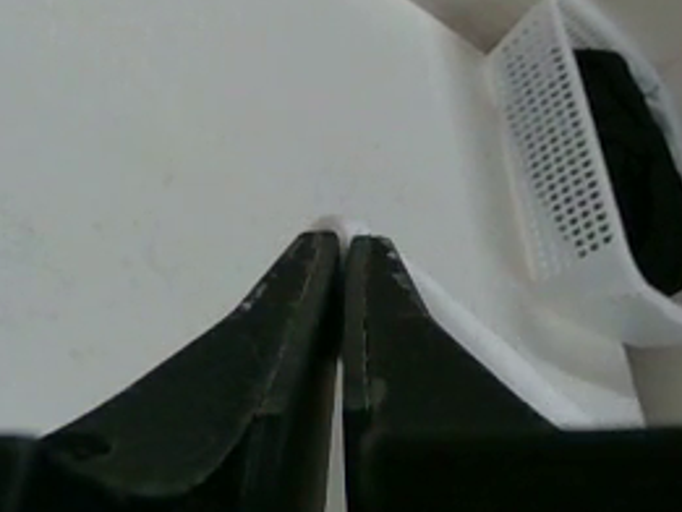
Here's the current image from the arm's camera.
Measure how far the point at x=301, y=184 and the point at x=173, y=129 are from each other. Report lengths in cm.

11.2 centimeters

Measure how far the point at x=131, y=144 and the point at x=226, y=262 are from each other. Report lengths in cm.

8.8 centimeters

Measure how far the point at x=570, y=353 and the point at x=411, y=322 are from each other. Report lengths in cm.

82.1 centimeters

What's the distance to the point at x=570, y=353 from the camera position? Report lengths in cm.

90.1 centimeters

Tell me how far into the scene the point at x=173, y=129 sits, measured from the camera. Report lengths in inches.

24.2 inches

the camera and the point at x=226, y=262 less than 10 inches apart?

nope

